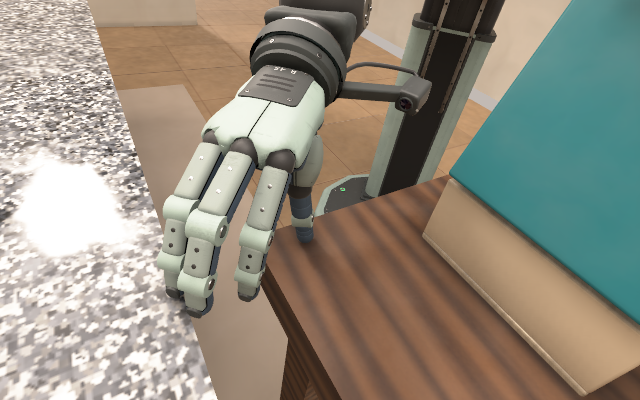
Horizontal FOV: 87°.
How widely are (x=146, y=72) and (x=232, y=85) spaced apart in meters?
0.60

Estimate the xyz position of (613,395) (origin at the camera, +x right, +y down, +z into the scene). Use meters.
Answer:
(0.177, 0.118, 0.205)

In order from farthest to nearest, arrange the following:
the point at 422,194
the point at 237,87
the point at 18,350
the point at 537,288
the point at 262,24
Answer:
the point at 262,24 > the point at 237,87 > the point at 422,194 > the point at 537,288 > the point at 18,350

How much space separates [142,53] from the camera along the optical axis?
258.9 cm

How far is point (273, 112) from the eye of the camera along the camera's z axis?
17.4 centimetres

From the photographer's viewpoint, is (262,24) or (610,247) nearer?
(610,247)

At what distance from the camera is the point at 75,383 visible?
0.13 metres

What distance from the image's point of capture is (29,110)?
0.26 meters

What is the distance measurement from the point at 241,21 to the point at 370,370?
394.1cm

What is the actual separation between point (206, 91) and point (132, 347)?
7.735ft

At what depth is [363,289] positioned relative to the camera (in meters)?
0.24

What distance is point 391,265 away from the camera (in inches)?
10.14

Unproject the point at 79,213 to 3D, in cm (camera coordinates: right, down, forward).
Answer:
(-13.6, 0.8, 19.2)

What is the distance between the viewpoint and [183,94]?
2172mm

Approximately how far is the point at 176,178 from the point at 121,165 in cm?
144.0

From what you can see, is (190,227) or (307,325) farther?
(307,325)

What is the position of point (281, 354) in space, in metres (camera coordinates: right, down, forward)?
(-0.117, 0.469, 1.031)

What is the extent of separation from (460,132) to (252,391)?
6.618 ft

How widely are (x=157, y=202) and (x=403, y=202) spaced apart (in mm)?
1357

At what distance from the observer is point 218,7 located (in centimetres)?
379.7

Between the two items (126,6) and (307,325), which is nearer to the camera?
(307,325)

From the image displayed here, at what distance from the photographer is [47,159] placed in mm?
223

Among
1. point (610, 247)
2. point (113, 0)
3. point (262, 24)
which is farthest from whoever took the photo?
point (262, 24)
